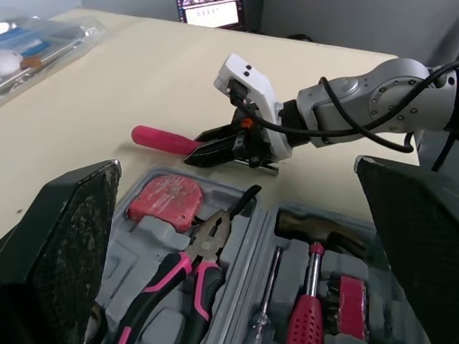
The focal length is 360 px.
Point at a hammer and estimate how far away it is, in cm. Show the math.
Pixel: (308, 229)
Edges: (277, 221), (364, 244)
Apparent size = sqrt((364 - 277)**2 + (244 - 221)**2) = 90 px
Physical size ~ 7.1 cm
Depth = focal length * physical size / apparent size = 360 * 7.1 / 90 = 28.4 cm
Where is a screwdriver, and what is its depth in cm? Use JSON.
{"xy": [261, 333], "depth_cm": 22.9}
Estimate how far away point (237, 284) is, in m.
0.252
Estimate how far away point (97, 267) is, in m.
0.082
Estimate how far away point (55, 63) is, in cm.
58.3
